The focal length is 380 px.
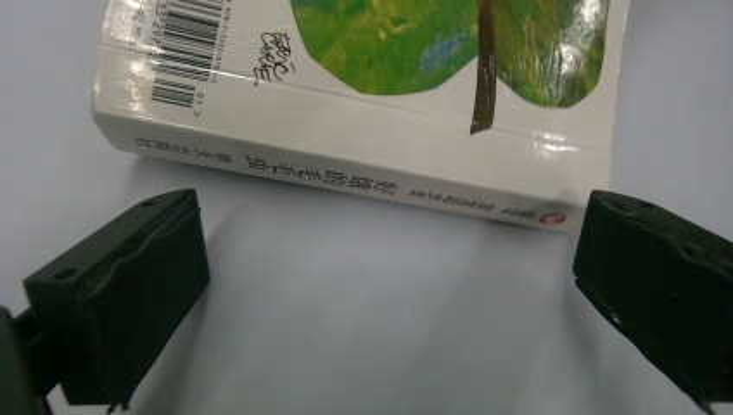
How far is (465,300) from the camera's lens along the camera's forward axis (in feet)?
0.322

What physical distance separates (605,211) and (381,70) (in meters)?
0.060

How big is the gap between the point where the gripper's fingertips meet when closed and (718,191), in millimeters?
102

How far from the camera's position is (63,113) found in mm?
111

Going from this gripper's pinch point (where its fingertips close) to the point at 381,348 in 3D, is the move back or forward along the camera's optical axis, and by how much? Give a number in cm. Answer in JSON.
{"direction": "back", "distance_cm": 2.0}

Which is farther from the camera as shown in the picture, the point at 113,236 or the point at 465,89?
the point at 465,89

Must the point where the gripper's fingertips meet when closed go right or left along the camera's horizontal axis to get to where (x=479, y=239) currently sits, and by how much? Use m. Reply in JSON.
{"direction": "right", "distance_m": 0.022}

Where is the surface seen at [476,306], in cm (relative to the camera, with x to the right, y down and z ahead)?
(2.9, 2.6, 9.8)

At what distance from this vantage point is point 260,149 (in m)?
0.090

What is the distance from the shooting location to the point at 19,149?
105 millimetres

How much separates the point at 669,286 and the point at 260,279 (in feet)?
0.281

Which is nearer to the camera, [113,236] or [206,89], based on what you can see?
[113,236]

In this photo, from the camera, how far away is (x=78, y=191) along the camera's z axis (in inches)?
3.99

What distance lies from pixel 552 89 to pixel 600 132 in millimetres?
17

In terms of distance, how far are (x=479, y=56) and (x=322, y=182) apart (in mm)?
52

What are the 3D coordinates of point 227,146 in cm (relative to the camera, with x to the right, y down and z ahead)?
(-3.4, -1.5, 9.1)

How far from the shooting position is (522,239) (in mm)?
106

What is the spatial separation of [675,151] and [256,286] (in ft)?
0.456

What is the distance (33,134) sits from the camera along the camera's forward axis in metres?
0.107

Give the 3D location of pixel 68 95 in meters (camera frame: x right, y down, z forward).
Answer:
(-0.091, -0.034, 0.113)

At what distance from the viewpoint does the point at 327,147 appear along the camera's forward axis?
8.9 centimetres

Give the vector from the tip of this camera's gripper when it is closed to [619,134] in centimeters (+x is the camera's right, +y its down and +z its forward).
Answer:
(7.5, -2.7, 1.3)

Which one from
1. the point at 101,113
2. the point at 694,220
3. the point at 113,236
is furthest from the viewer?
the point at 694,220

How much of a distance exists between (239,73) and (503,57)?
6.7 cm

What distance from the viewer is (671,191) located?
0.384 ft

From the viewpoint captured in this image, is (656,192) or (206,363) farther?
(656,192)

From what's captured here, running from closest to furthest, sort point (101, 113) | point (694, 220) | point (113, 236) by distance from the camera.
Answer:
point (113, 236)
point (101, 113)
point (694, 220)
